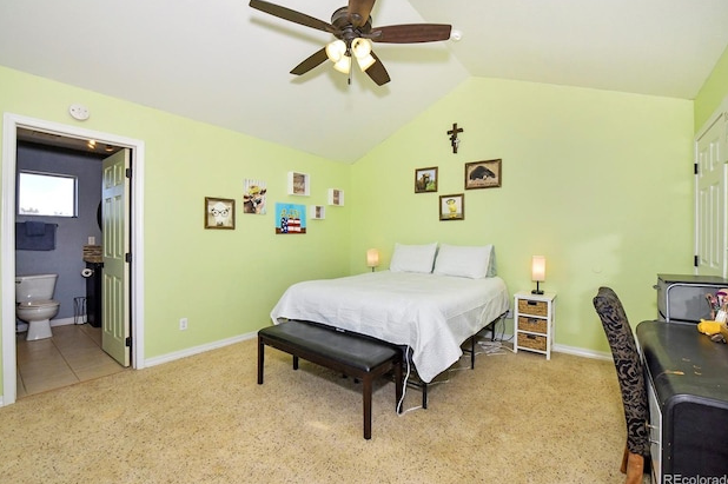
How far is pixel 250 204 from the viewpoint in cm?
391

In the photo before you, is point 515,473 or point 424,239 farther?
point 424,239

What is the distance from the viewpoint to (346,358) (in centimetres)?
218

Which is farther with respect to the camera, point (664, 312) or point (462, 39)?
point (462, 39)

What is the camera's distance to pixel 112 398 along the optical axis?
2524 mm

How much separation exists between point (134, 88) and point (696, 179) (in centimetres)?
487

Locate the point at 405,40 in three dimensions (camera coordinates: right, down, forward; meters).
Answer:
(0.28, -1.35, 2.22)

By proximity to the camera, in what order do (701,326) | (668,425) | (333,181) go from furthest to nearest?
1. (333,181)
2. (701,326)
3. (668,425)

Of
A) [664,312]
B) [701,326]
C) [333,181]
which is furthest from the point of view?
[333,181]

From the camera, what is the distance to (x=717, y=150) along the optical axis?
7.61 feet

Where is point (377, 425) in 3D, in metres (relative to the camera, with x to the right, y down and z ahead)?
(0.09, 1.20, 2.19)

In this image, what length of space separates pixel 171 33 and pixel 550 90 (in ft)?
11.8

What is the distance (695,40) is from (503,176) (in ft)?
6.29

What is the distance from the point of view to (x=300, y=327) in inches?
110

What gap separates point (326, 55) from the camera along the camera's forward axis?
7.51ft

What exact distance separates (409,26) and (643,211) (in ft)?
9.26

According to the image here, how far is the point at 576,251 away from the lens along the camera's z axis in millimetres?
3495

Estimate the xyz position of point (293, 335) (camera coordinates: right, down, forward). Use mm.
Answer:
(-548, 727, 2612)

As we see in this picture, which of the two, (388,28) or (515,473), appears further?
(388,28)

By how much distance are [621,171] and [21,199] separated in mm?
6901

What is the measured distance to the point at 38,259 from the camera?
14.2 ft

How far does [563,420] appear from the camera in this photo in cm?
224

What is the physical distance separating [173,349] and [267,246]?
147cm
